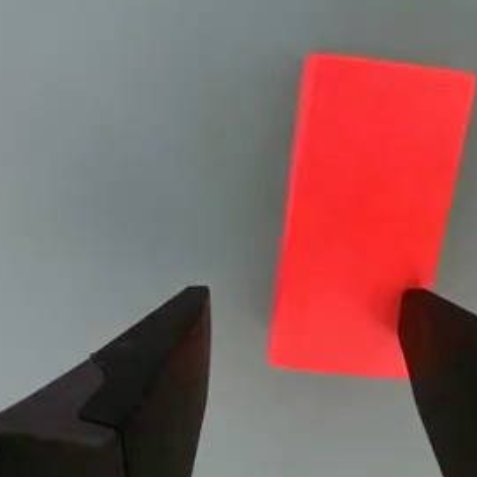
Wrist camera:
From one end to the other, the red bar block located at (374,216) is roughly 6.4 cm.
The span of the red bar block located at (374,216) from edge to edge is 3.2 cm.
